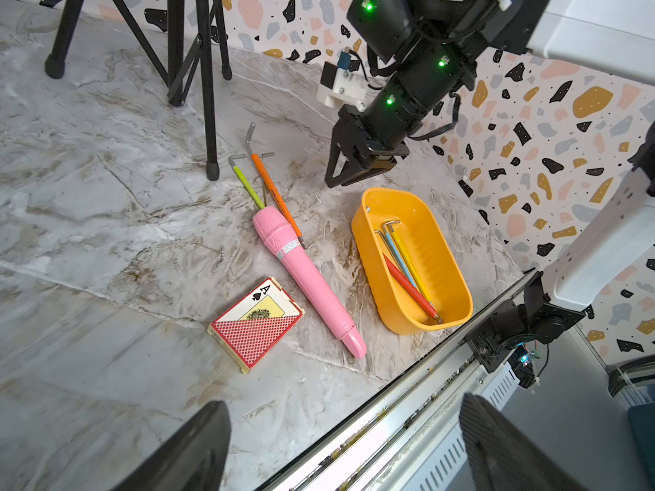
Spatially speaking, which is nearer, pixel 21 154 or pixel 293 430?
pixel 293 430

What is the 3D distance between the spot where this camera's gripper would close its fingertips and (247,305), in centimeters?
25.3

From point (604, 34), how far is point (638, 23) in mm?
22

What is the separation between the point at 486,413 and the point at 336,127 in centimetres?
32.8

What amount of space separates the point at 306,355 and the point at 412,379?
16.8cm

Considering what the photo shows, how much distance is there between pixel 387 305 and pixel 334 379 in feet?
0.394

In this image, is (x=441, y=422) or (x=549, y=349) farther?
(x=549, y=349)

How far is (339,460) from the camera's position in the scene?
303mm

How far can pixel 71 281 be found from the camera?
0.948ft

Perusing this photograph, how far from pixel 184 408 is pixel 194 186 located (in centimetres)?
26.1

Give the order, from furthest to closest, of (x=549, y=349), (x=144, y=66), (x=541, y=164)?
(x=541, y=164), (x=549, y=349), (x=144, y=66)

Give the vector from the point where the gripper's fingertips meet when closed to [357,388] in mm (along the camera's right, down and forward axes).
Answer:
(33, 123, 259)

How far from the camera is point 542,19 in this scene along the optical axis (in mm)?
214

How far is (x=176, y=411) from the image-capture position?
271 mm

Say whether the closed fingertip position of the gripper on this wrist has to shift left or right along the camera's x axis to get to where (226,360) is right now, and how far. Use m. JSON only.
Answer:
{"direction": "left", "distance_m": 0.117}

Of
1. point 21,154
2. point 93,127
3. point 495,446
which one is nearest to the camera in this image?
point 495,446

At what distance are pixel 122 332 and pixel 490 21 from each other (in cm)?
42.3

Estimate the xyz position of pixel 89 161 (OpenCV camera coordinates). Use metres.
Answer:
(-0.286, -0.095, 0.356)

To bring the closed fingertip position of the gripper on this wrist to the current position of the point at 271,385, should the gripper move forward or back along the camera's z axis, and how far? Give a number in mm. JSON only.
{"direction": "forward", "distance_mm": 221}

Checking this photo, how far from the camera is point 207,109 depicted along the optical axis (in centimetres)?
36.2

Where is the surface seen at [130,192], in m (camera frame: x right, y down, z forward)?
(-0.240, -0.060, 0.358)

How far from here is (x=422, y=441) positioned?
1.158 feet

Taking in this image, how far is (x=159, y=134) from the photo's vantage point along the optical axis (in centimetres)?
41.8

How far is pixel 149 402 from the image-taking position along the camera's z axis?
0.267 metres

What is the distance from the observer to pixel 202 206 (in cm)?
39.0

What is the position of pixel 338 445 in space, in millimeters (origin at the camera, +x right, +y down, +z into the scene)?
(14, 215, 311)

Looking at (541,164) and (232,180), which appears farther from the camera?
(541,164)
